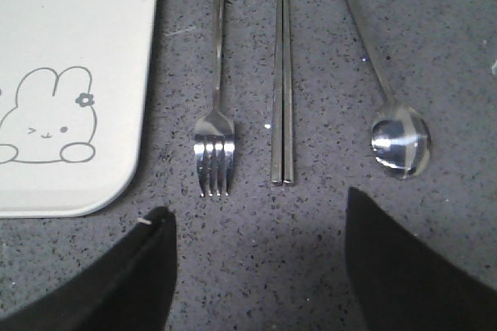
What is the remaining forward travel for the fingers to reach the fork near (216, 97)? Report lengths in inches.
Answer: ~6.1 inches
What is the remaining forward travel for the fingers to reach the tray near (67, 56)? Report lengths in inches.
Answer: ~7.2 inches
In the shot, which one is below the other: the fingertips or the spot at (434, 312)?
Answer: The spot at (434, 312)
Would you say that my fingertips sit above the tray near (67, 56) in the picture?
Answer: No
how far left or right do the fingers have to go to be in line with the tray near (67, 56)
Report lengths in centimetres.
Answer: Left 13.4 centimetres
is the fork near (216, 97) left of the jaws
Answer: Yes
